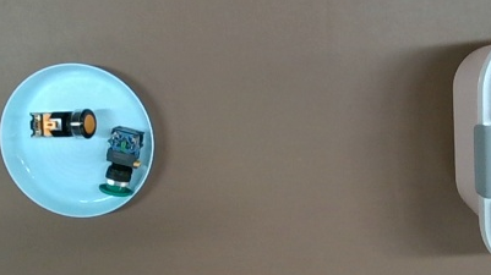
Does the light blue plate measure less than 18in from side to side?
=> yes
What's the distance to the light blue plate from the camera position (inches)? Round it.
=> That's 23in.
